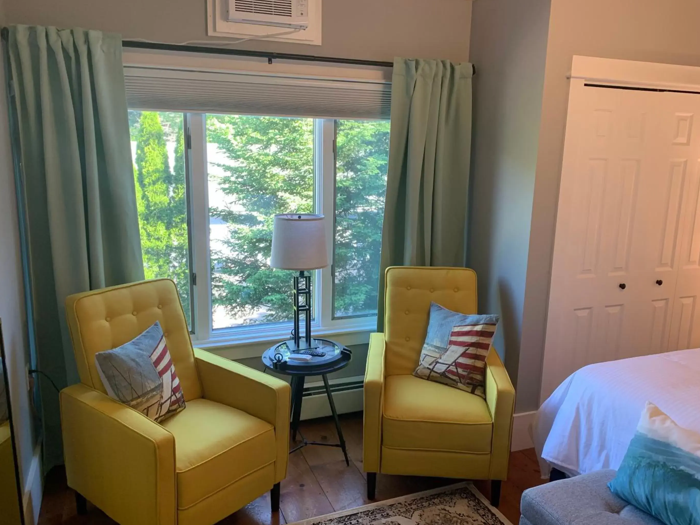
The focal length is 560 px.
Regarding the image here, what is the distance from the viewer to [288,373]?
8.36 feet

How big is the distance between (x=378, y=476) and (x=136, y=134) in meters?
1.98

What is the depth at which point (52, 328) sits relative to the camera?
8.33 feet

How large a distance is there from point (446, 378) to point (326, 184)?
3.92 feet

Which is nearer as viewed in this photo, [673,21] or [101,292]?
[101,292]

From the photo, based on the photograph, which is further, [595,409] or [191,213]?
[191,213]

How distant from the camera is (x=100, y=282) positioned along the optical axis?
8.11ft

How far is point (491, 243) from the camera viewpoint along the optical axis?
3.04 meters

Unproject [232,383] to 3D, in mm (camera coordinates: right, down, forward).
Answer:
(-499, 516, 2390)

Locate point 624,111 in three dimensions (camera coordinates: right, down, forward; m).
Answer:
(1.34, -0.74, 2.74)

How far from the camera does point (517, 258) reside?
282 centimetres

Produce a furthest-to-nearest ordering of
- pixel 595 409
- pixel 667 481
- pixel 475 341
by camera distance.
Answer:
pixel 475 341 > pixel 595 409 > pixel 667 481

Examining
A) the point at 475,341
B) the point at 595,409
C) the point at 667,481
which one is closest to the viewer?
the point at 667,481

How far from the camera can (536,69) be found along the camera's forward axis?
264 centimetres

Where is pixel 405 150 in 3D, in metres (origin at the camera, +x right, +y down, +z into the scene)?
(0.29, -0.59, 2.98)

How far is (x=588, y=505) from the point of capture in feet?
5.45

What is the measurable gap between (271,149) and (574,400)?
1.86 m

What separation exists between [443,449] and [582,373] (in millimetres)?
645

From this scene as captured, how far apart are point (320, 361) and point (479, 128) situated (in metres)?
1.54

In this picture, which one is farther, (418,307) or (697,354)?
(418,307)

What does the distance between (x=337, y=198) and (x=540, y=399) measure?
1.52 m

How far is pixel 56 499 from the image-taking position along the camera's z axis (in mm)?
2436

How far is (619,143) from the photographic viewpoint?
2764 millimetres
